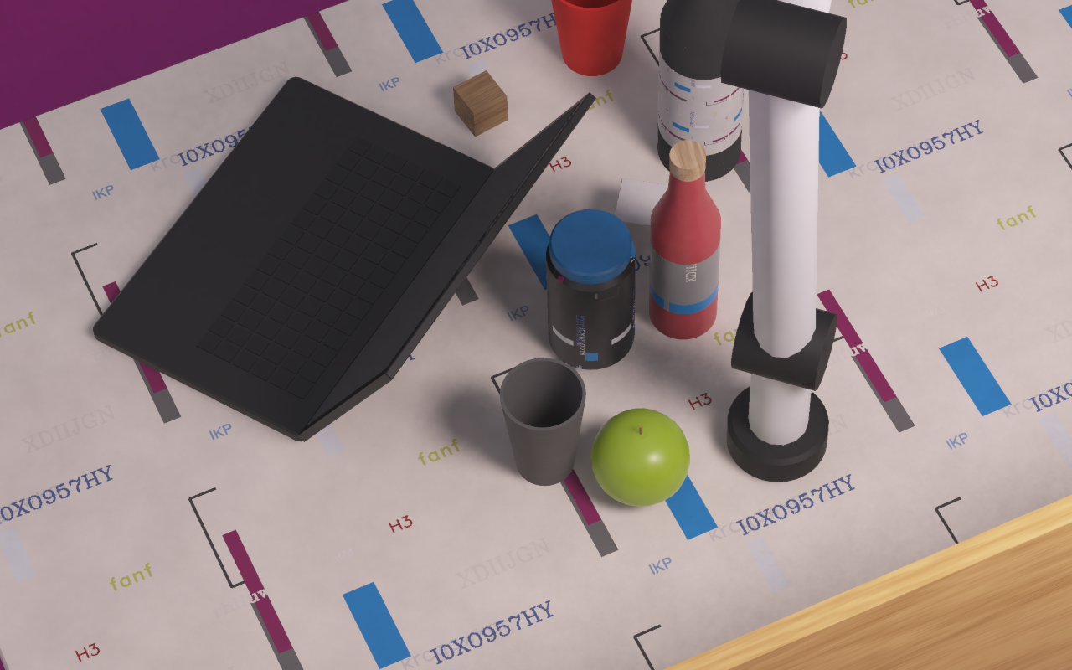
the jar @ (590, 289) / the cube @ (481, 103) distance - 0.30 metres
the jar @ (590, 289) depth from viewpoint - 2.81 metres
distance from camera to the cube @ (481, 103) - 3.03 metres
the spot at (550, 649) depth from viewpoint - 2.76 metres
